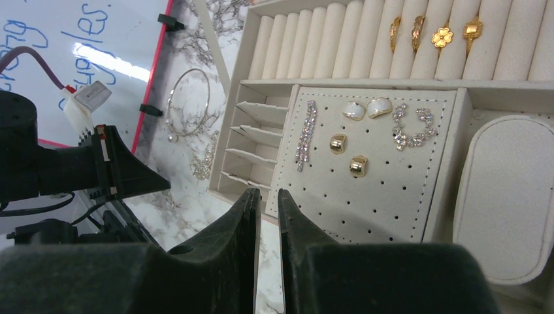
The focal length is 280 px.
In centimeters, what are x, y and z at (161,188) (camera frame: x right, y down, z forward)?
(-17.6, 4.5, 42.6)

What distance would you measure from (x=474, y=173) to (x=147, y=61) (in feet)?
1.617

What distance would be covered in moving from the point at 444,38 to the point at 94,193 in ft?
1.375

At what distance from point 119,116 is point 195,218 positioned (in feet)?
0.764

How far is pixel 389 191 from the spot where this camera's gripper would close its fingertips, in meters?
0.067

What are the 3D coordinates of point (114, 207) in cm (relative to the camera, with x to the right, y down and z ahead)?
(-32.9, 9.8, 56.2)

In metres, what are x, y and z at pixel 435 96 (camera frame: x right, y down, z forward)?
(0.084, -0.033, 0.150)

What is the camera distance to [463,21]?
5.91 inches

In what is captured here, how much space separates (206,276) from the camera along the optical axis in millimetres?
47

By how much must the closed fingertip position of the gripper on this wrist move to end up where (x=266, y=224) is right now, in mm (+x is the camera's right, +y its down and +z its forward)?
(-8, 53, 162)

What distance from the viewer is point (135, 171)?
1.328ft

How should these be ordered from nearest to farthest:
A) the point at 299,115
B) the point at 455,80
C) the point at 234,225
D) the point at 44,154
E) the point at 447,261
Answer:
the point at 447,261 < the point at 234,225 < the point at 455,80 < the point at 299,115 < the point at 44,154

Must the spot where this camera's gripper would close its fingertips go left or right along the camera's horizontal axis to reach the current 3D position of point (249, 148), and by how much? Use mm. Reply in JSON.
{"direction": "left", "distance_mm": 22}

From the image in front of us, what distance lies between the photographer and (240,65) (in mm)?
244

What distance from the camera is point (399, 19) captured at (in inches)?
6.74

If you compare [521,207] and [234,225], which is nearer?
[234,225]

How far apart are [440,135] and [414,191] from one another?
31 millimetres

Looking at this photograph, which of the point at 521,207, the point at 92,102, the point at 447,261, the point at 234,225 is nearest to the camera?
the point at 447,261

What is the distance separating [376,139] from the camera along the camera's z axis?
165mm

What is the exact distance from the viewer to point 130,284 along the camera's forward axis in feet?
0.102

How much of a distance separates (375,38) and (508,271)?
0.146m

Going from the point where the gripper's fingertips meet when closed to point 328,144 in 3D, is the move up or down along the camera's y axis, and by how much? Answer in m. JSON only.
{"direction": "up", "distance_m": 0.028}

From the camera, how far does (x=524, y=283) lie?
11.7 cm

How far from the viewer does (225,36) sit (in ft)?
1.319

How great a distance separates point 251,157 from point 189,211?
208mm

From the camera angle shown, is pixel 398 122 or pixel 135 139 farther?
pixel 135 139

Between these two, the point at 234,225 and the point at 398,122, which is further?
the point at 398,122
